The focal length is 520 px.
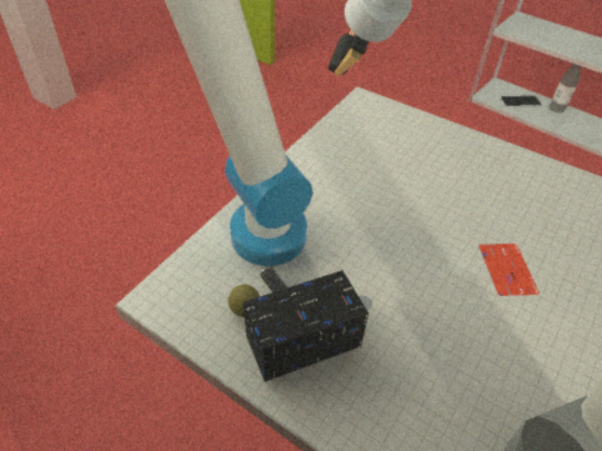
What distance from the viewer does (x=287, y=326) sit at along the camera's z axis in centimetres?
55.8

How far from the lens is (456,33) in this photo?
2543 mm

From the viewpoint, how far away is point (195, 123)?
2.00 m

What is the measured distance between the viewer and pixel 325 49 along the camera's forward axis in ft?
7.89

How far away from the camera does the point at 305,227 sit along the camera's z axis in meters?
0.71

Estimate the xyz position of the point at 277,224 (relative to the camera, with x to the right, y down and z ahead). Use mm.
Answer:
(-29, -2, 653)

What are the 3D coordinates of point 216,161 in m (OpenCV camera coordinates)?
(-0.301, -0.227, 1.846)

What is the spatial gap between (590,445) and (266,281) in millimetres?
375

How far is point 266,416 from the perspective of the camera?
572 mm

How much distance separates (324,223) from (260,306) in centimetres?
22.3

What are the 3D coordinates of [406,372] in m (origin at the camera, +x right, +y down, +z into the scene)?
(0.120, 0.168, 0.608)

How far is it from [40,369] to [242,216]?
89.2 centimetres

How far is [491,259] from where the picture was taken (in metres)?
0.73

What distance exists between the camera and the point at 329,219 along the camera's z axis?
0.77m

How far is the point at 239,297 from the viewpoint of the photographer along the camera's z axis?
622 millimetres
